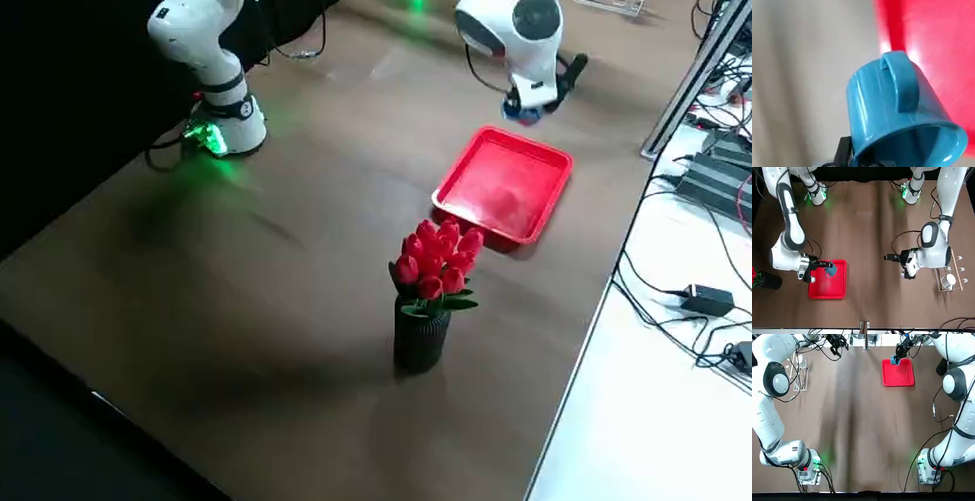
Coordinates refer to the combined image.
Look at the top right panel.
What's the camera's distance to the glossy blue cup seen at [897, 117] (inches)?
About 4.9 in
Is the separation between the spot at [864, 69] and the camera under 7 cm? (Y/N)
N
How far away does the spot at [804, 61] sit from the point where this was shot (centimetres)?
About 51.0 cm
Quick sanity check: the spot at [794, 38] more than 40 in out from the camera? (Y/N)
N
